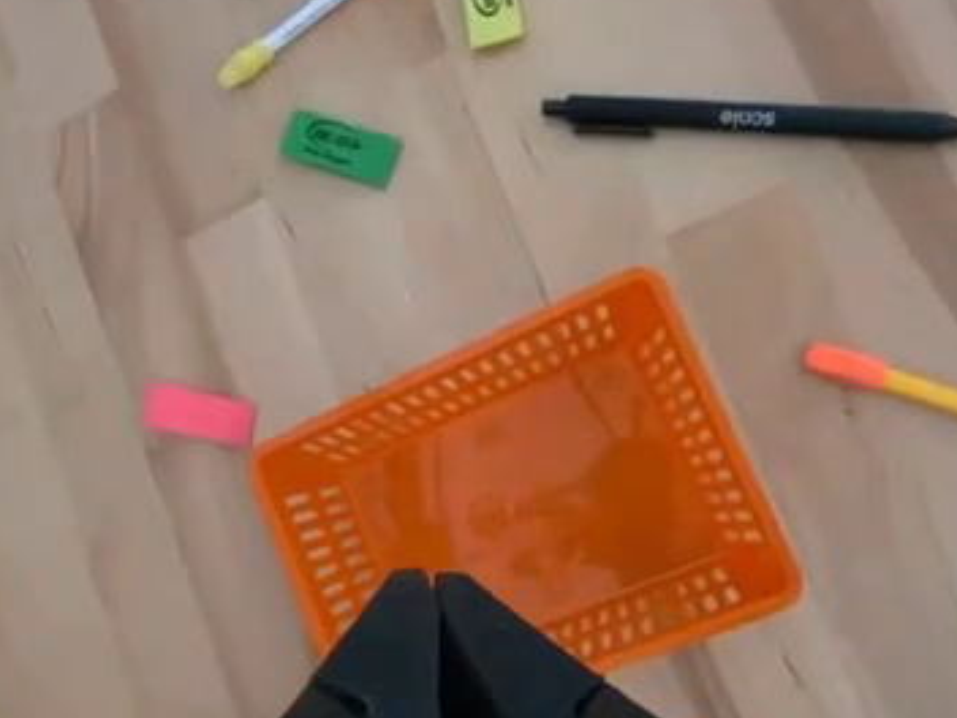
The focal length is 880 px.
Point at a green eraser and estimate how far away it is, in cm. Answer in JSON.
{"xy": [327, 145], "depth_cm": 36.2}
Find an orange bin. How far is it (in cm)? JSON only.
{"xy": [539, 471], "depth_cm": 33.8}
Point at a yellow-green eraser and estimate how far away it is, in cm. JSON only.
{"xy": [504, 28], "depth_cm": 34.0}
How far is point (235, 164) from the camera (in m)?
0.379
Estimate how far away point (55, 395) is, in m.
0.406
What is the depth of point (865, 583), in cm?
30.4
